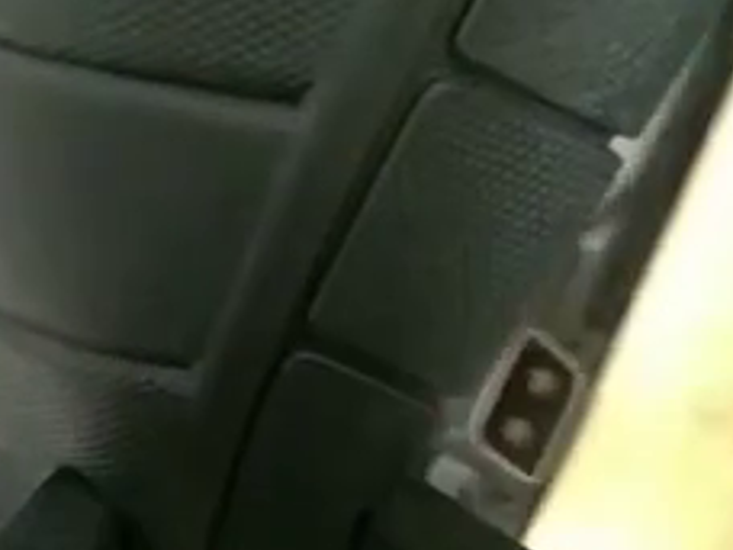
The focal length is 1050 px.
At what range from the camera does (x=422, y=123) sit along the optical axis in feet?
0.249

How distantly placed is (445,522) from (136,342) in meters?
0.029

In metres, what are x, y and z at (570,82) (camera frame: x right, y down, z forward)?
(0.013, -0.013, 0.077)

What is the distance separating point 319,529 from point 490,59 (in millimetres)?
44

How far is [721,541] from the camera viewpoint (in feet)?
1.136

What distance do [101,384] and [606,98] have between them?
45mm

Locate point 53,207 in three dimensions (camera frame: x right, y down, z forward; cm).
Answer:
(-2.5, -0.5, 8.0)

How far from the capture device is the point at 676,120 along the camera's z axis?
0.430 meters

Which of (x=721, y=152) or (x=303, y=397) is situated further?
(x=721, y=152)

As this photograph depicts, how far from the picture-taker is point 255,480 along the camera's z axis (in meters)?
0.091

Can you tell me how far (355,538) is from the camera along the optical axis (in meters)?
0.093

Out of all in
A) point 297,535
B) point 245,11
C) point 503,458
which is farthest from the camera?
point 503,458

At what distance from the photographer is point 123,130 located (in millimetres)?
76

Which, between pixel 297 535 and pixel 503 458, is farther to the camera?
pixel 503 458

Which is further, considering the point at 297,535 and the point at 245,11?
the point at 297,535

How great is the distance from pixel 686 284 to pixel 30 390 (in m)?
0.334

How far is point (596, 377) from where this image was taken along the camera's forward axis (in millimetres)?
394

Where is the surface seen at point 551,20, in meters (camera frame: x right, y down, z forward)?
(0.012, -0.017, 0.074)

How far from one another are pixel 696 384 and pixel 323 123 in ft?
1.058

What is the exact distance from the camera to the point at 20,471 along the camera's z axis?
0.093 m

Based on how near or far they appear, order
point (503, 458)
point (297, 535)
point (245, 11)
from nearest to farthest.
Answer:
point (245, 11) < point (297, 535) < point (503, 458)

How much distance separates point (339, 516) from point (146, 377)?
21mm

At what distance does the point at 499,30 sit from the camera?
74 millimetres
